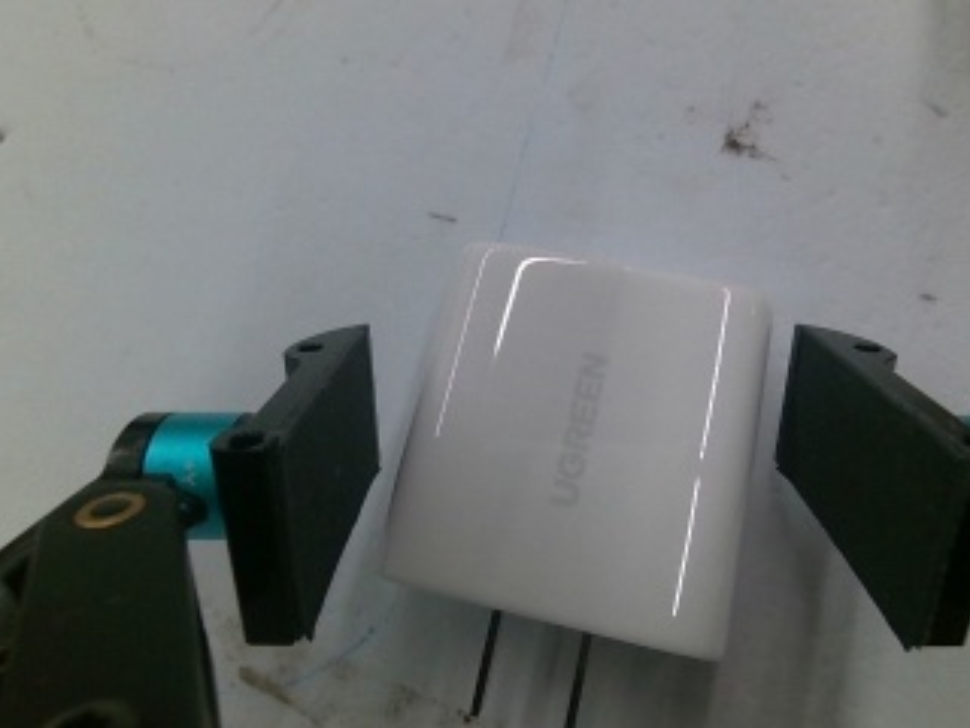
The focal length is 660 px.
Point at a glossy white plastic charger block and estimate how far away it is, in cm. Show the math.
Location: (568, 502)
Endpoints: (549, 621), (613, 265)
Apparent size = √((613 − 549)² + (621 − 265)²) = 362 px
Physical size ≈ 4.7 cm
Depth = focal length × physical size / apparent size = 660 × 4.7 / 362 = 8.6 cm
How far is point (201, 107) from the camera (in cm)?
13.6
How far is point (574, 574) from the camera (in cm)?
8.2
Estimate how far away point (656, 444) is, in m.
0.084
